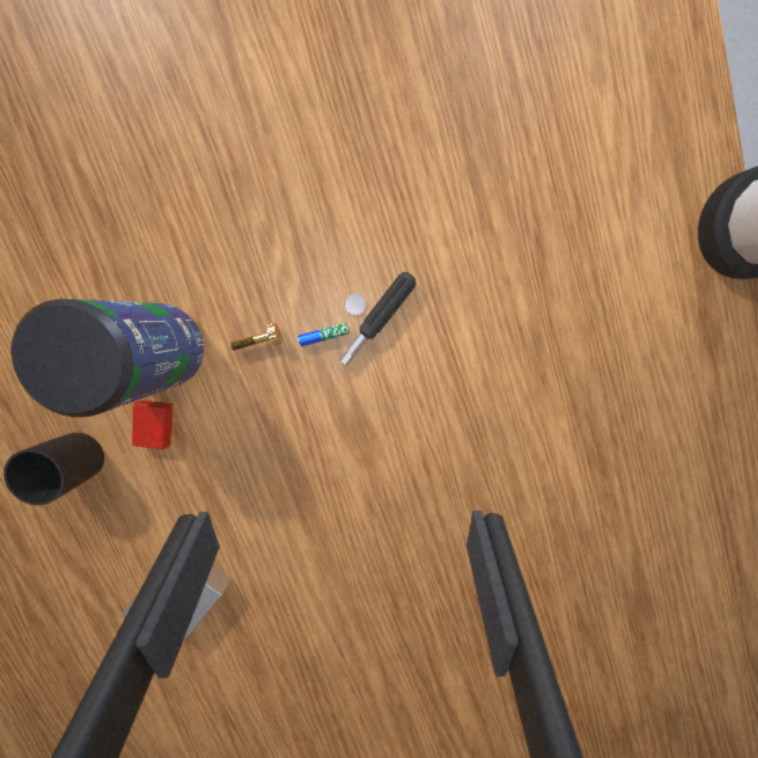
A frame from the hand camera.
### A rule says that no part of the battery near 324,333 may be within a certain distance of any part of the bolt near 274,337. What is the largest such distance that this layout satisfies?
0.5 inches

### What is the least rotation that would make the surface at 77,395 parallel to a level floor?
0 degrees

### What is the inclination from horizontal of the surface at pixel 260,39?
0 degrees

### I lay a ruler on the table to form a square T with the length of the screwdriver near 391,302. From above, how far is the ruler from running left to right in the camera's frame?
42 degrees

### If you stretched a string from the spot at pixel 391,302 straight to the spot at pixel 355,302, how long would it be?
1.4 inches

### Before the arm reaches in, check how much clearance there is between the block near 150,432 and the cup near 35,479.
1.4 inches

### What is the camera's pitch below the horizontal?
80 degrees

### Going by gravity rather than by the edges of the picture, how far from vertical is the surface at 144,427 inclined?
90 degrees

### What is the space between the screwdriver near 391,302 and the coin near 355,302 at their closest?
0.3 inches

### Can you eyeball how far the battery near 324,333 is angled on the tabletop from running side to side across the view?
14 degrees

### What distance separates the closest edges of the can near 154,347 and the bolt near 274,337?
1.0 inches

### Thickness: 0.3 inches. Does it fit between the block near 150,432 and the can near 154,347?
Yes

